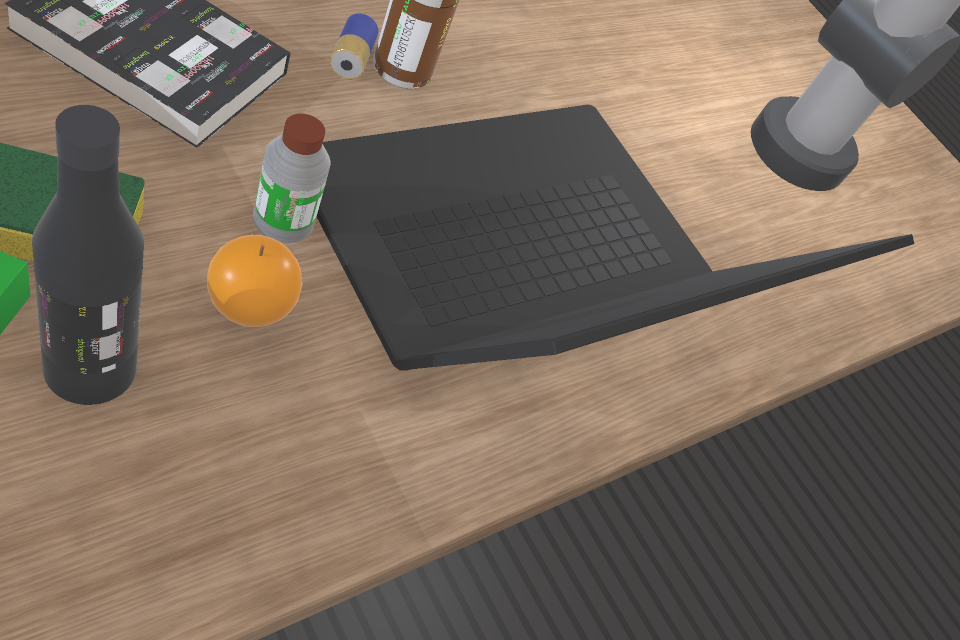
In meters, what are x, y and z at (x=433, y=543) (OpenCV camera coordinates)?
(-0.032, 0.156, 0.655)

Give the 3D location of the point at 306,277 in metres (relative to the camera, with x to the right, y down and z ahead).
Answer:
(-0.139, -0.034, 0.751)

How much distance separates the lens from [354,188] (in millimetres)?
806

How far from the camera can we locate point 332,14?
0.949 metres

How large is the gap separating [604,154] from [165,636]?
603 millimetres

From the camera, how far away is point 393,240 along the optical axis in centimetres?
78.5

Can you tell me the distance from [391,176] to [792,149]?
1.488 ft

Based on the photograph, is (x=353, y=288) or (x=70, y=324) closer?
(x=70, y=324)

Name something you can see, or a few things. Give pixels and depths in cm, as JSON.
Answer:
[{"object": "book", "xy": [158, 56], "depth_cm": 80.2}, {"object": "bottle", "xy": [88, 265], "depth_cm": 52.2}]

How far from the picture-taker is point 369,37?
0.901 meters

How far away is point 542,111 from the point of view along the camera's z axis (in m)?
0.947

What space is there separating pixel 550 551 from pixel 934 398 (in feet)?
3.274

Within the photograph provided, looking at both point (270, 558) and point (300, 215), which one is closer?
point (270, 558)

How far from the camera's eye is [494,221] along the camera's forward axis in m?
0.835

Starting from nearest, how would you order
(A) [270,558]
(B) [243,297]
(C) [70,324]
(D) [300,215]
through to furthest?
(C) [70,324]
(A) [270,558]
(B) [243,297]
(D) [300,215]

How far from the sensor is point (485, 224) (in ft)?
2.723

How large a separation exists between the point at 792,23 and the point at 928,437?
3.427ft

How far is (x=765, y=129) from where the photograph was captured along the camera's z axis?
3.364 feet
